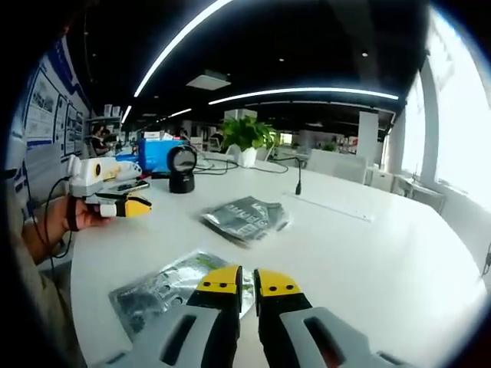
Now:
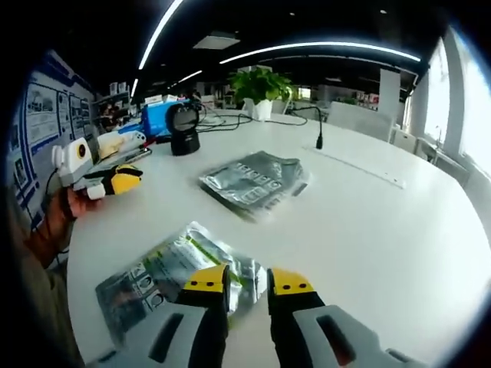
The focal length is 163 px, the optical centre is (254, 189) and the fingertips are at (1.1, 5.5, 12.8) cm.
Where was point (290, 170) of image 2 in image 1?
[274, 212]
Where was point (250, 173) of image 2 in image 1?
[242, 214]
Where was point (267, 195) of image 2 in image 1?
[257, 230]
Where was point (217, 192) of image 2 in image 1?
[216, 226]
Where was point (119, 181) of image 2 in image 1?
[131, 206]
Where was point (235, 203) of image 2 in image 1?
[233, 234]
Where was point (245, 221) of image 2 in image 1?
[241, 248]
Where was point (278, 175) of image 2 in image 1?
[264, 215]
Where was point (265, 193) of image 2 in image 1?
[255, 229]
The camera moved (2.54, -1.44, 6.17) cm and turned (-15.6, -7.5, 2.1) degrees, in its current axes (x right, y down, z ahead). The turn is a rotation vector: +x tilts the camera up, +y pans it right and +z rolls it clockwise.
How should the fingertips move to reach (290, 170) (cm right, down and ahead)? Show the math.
Match in image 1: (274, 212)
Lens distortion: small
With the camera's turn undone = (274, 212) rotated by (15.6, 7.5, -2.1) degrees = (296, 166)
Disparity in x = 296 - 290 = 6 px, too small to triangulate
Depth by eye ≈ 26.1 cm
Right of the camera = (x - centre x) × depth / focal length = (290 - 254) × 26.1 / 163 = 5.8 cm
Down from the camera = (y - centre y) × depth / focal length = (170 - 189) × 26.1 / 163 = -3.0 cm
From the fingertips = (right, down, depth) - fingertips = (5.8, -3.0, 26.1) - (1.1, 5.5, 12.8) = (4.7, -8.5, 13.3) cm
Between the fingers? no
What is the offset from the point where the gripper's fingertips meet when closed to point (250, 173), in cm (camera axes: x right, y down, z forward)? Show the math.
Match in image 1: (242, 214)
Lens distortion: small
With the camera's turn undone = (242, 214) rotated by (15.6, 7.5, -2.1) degrees = (264, 169)
Disparity in x = 264 - 250 = 14 px
Pixels from centre = 264 - 254 = 10 px
Depth = (focal length × move right - pixels from centre × move ahead) / disparity = (163 × 2.54 - 10 × 6.17) / 14 = (414.02 - 61.7) / 14 = 352.32 / 14 = 25.2 cm
Right of the camera = (x - centre x) × depth / focal length = (250 - 254) × 25.2 / 163 = -0.6 cm
Down from the camera = (y - centre y) × depth / focal length = (173 - 189) × 25.2 / 163 = -2.5 cm
From the fingertips = (right, down, depth) - fingertips = (-0.6, -2.5, 25.2) - (1.1, 5.5, 12.8) = (-1.7, -8.0, 12.4) cm
Between the fingers? no
